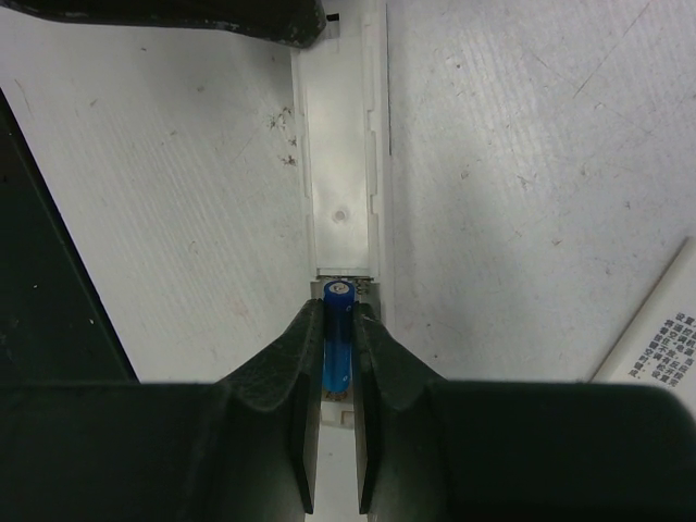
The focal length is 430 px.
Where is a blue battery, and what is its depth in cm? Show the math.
Location: (339, 293)
Edges: (338, 393), (340, 281)
Apparent size = sqrt((340 - 338)**2 + (393 - 281)**2) = 112 px
True size ~ 3.9 cm
Depth = focal length * true size / apparent size = 430 * 3.9 / 112 = 15.0 cm
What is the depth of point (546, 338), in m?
0.157
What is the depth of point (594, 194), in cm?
14.4
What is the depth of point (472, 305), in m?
0.161
